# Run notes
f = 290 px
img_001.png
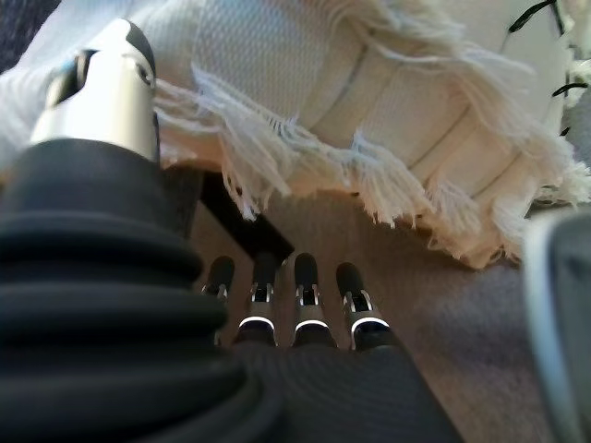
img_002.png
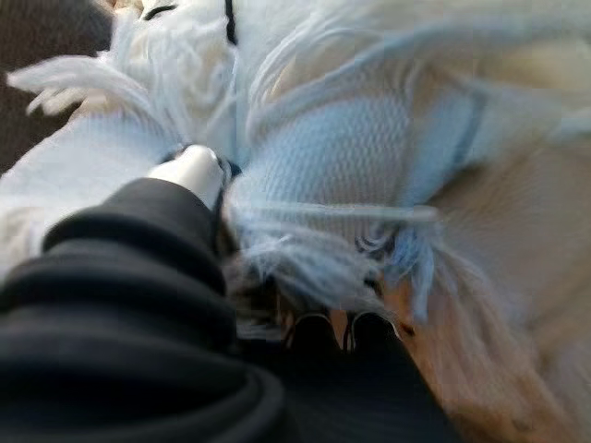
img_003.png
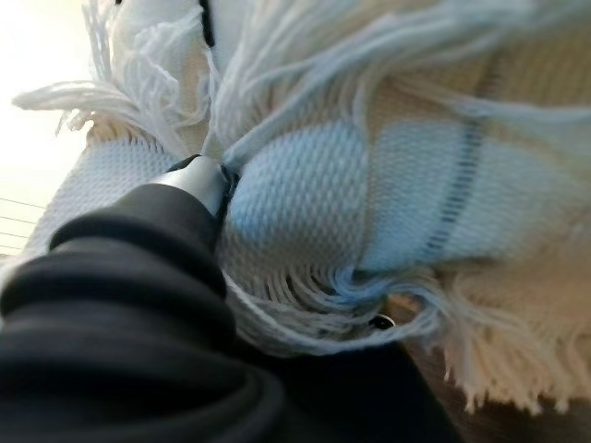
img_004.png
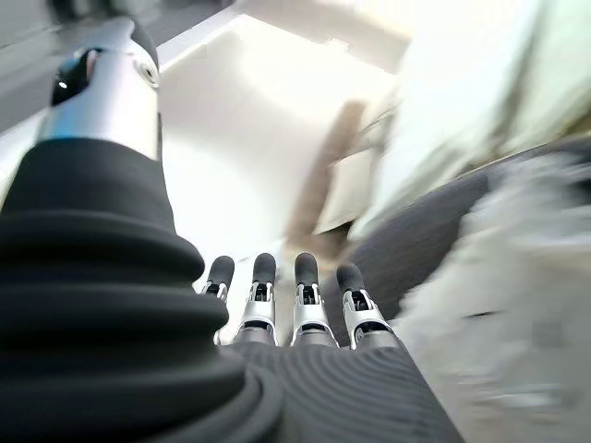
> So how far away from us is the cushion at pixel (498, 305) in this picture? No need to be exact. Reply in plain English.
9 inches, roughly.
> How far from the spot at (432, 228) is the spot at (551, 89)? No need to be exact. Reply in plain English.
I get 31 inches.
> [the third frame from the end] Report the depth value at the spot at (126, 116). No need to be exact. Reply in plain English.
It's roughly 4 inches from the lens.
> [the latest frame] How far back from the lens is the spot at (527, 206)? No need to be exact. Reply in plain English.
Looks like 11 inches.
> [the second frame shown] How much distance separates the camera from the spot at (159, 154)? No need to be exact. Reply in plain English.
Maybe 4 inches.
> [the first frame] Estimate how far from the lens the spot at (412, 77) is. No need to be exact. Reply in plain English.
About 5 inches.
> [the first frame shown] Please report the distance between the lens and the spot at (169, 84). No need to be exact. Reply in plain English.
Estimated at 4 inches.
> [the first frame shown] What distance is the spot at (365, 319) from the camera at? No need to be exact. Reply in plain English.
Estimated at 5 inches.
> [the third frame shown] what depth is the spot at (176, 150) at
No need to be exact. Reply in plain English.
It's about 4 inches away.
